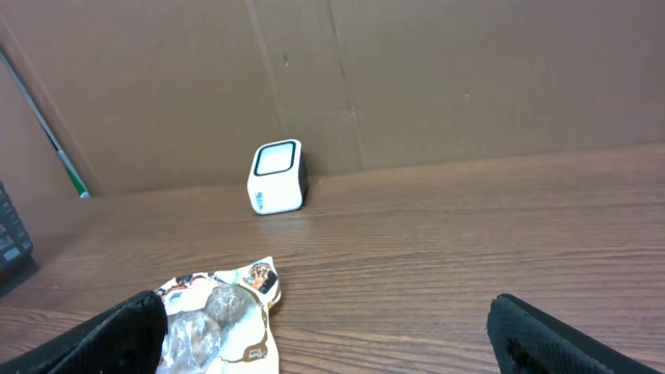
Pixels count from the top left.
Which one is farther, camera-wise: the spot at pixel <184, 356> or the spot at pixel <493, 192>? the spot at pixel <493, 192>
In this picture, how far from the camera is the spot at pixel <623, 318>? 264 millimetres
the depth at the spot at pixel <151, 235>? 609 millimetres
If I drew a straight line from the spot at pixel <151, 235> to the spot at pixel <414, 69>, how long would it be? 542 millimetres
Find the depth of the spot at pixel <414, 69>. 544 millimetres
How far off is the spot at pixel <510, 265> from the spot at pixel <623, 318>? 95 millimetres
